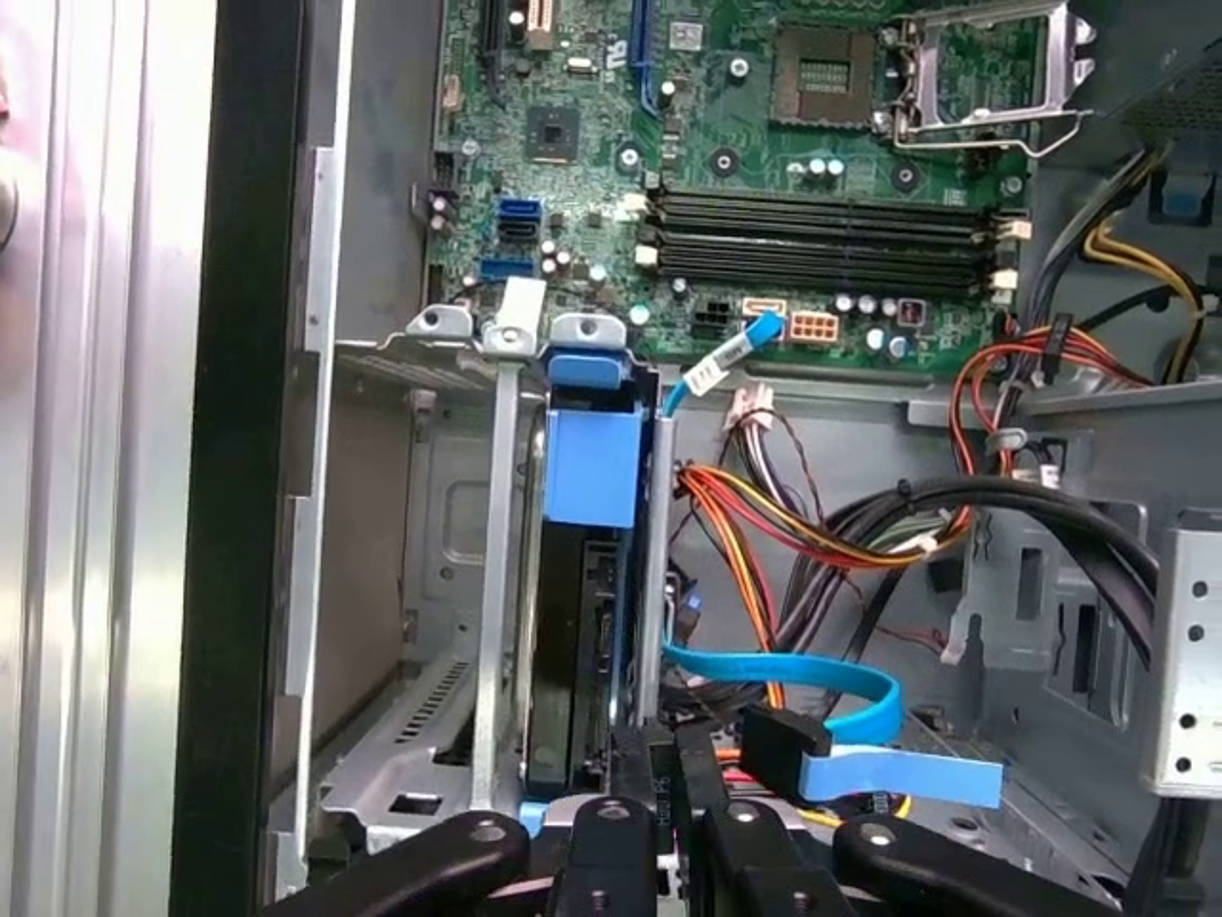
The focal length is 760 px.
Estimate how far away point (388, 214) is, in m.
0.276
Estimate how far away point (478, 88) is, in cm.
31.7
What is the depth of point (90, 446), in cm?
34.2
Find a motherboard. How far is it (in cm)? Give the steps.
Location: (690, 163)
Edge pixels: (436, 175), (1024, 191)
Size in the image = √((1024 − 436)² + (191 − 175)²) = 588 px
True size ≈ 24.5 cm
Depth = focal length × true size ÷ size in the image = 760 × 24.5 ÷ 588 = 31.7 cm
